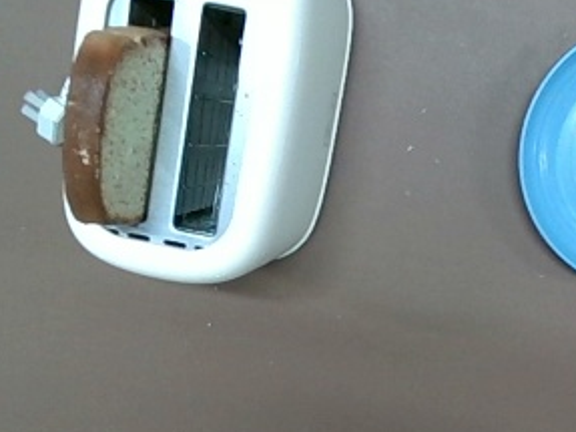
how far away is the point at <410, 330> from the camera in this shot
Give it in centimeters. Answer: 60.6 centimeters from the camera.
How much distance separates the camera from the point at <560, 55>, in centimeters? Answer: The depth is 56.0 centimeters.
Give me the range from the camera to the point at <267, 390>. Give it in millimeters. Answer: The depth is 638 millimeters.
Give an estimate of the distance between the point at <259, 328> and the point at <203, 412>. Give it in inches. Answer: Estimated: 3.5 inches.
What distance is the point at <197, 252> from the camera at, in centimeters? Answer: Maybe 46.5 centimeters.
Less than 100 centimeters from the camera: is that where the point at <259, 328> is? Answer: Yes
